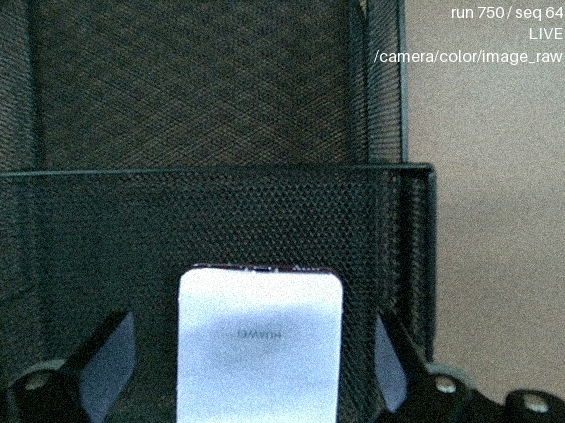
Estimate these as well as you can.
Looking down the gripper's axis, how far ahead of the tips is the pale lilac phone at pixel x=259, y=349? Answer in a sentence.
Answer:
The pale lilac phone at pixel x=259, y=349 lies ahead of the gripper tips, along the gripper axis, by 19 mm.
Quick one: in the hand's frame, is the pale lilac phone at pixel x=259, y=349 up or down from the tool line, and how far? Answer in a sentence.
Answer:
Aligning the fingers with the pale lilac phone at pixel x=259, y=349, as seen in the wrist camera, takes a vertical move of 21 mm down.
